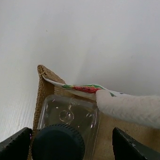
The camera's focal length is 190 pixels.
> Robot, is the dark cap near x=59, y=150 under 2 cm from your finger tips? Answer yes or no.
no
